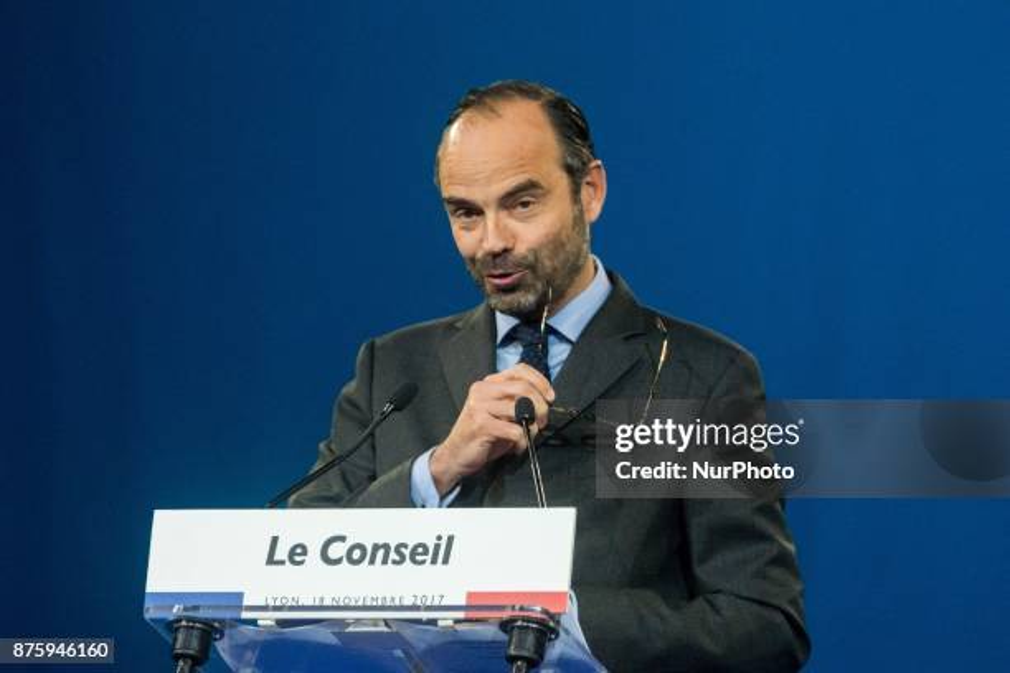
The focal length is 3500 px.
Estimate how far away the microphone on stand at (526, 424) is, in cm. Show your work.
Endpoints: (523, 397), (538, 506)
Real size ~ 14.5 cm
Size in the image = sqrt((538 - 523)**2 + (506 - 397)**2) = 110 px
Distance = focal length * real size / size in the image = 3500 * 14.5 / 110 = 461.4 cm
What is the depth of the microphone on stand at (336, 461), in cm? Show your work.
Endpoints: (277, 506), (416, 386)
Real size ~ 25.9 cm
Size in the image = sqrt((416 - 277)**2 + (506 - 386)**2) = 184 px
Distance = focal length * real size / size in the image = 3500 * 25.9 / 184 = 492.7 cm
